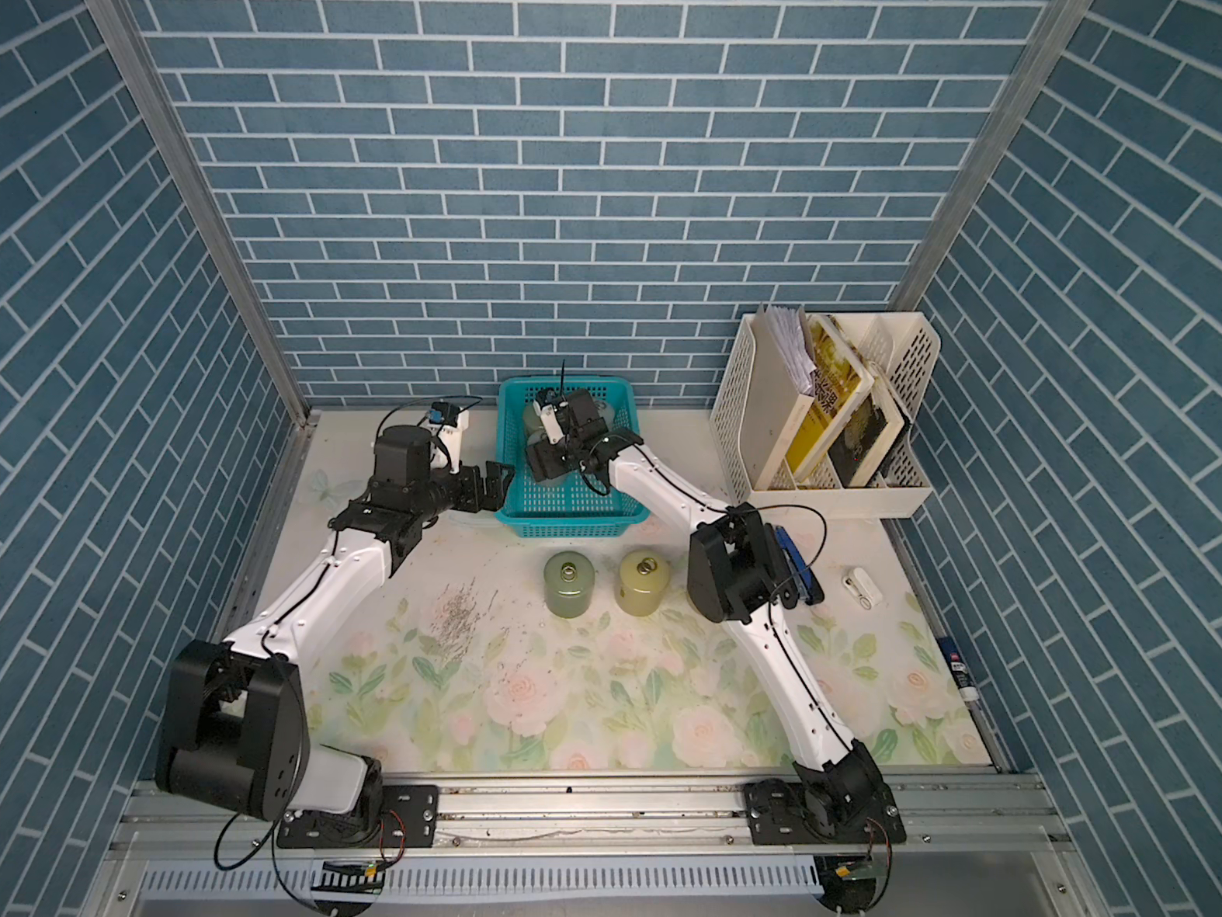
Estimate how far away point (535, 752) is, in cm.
80.7
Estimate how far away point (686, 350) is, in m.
1.16
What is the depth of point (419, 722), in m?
0.83
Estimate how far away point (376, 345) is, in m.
1.14
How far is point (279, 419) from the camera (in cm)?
120.5
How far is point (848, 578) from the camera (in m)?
0.97
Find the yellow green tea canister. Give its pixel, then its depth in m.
(568, 574), 0.884 m
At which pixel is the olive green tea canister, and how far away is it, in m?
(640, 589), 0.887 m
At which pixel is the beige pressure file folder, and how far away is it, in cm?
(774, 401), 83.4 cm
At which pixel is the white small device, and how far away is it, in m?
(859, 582), 0.944 m
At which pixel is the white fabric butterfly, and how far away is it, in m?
(318, 481), 1.121 m
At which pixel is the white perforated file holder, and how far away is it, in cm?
(813, 413), 101.6 cm
